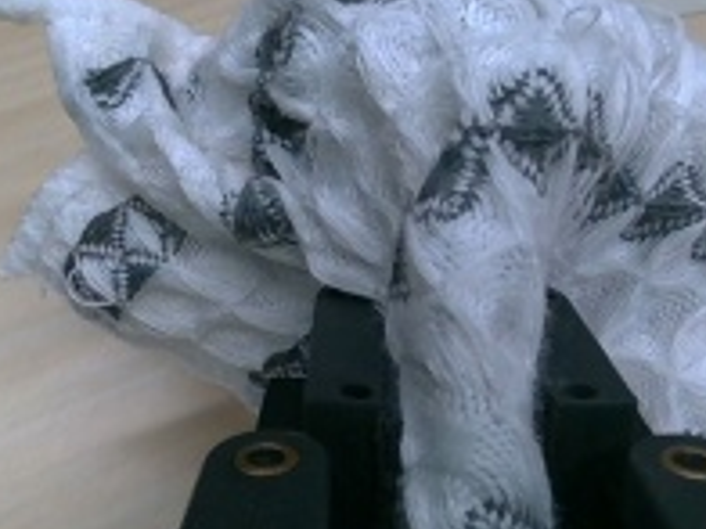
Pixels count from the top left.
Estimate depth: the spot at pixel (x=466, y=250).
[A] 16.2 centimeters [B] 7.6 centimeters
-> B
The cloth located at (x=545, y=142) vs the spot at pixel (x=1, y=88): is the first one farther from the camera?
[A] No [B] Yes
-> A
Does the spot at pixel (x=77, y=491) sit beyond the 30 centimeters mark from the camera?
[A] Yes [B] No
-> B
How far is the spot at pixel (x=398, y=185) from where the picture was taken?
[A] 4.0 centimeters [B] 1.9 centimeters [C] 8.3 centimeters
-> C
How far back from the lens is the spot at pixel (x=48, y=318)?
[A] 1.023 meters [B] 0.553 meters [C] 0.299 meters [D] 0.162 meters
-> D
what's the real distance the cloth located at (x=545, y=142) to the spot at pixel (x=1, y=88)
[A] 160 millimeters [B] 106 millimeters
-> A
